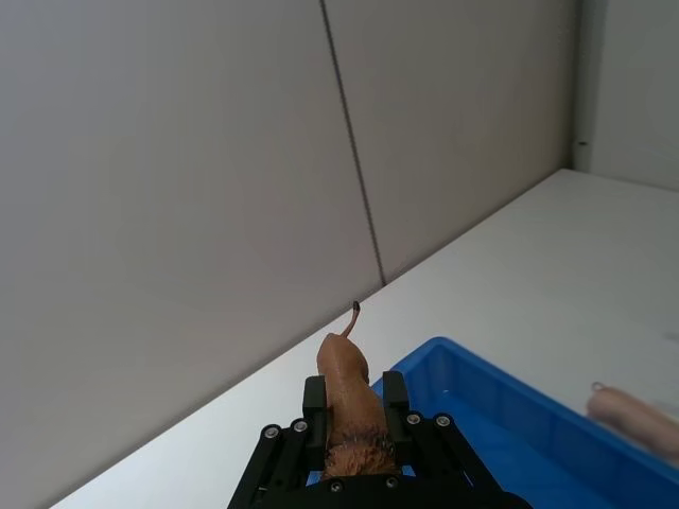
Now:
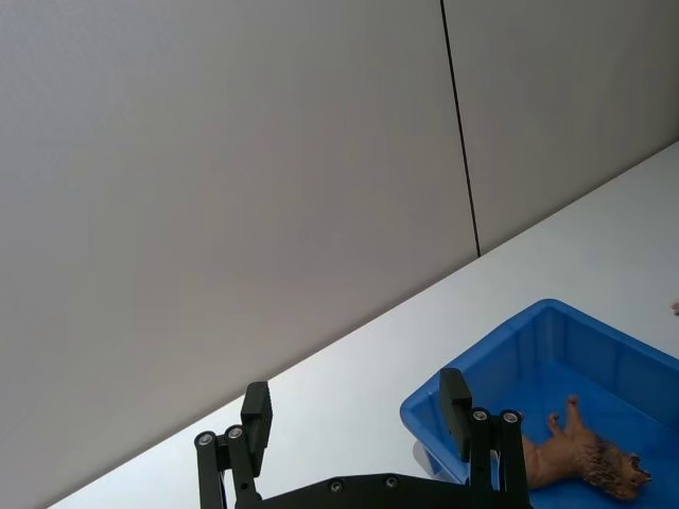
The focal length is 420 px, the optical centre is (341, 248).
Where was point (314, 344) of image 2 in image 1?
[216, 385]
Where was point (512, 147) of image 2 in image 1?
[412, 180]
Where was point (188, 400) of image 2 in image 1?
[71, 462]
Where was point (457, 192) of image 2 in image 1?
[360, 224]
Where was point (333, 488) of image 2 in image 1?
on the gripper
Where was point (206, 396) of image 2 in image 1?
[93, 454]
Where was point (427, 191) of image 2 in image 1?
[328, 225]
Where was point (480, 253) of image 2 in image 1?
[384, 282]
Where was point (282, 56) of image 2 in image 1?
[165, 95]
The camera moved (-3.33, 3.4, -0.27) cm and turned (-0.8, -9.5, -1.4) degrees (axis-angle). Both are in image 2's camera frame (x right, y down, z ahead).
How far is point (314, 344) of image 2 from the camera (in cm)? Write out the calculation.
In image 1: (216, 385)
Lens distortion: small
With the camera's turn undone = (216, 385) rotated by (0.8, 9.5, 1.4) degrees = (286, 372)
Shift in x = 286 − 314 = -28 px
Pixels from centre = 286 − 341 = -55 px
Depth = (focal length × move right − pixels from centre × move ahead) ÷ shift = (420 × (-3.33) − (-55) × (-0.27)) ÷ (-28) = (-1398.6 − 14.85) ÷ (-28) = -1413.45 ÷ (-28) = 50.5 cm
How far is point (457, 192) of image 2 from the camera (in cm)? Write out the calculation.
In image 1: (360, 224)
Lens distortion: small
With the camera's turn undone = (360, 224) rotated by (0.8, 9.5, 1.4) degrees = (432, 219)
Shift in y = 219 − 192 = 27 px
Pixels from centre = 219 − 248 = -29 px
Depth = (focal length × move down − pixels from centre × move ahead) ÷ shift = (420 × 3.4 − (-29) × (-0.27)) ÷ 27 = (1428 − 7.83) ÷ 27 = 1420.17 ÷ 27 = 52.6 cm
